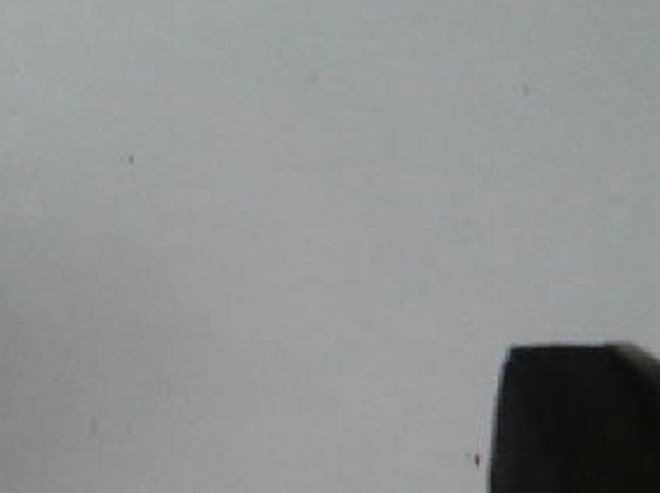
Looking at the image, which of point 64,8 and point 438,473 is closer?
point 438,473

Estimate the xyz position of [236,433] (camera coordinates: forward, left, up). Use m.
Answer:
(0.465, 0.037, -0.073)

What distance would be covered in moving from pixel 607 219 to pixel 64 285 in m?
0.238

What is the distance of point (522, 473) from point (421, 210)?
41.2 cm

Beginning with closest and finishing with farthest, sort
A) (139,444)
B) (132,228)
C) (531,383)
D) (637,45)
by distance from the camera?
(531,383)
(139,444)
(132,228)
(637,45)

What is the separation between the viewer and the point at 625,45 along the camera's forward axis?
567 millimetres

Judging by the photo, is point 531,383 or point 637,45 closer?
point 531,383

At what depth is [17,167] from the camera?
0.483 m

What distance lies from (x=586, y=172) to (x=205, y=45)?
0.179m

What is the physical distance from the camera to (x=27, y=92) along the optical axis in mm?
496

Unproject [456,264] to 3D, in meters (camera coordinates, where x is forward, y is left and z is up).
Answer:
(0.510, -0.053, -0.007)

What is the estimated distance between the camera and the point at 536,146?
21.18 inches

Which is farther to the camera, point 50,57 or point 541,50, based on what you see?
point 541,50

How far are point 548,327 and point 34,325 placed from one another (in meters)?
0.213

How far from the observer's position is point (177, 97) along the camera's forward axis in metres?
0.511

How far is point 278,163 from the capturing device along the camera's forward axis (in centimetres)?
50.9

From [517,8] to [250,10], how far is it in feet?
0.424

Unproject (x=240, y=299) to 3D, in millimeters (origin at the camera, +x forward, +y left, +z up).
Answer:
(484, 37, -22)

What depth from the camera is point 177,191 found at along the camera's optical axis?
495 millimetres

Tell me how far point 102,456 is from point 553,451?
0.373 meters

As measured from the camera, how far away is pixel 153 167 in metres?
0.496

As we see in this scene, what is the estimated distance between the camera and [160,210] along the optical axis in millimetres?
490

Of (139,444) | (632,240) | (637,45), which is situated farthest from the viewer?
(637,45)
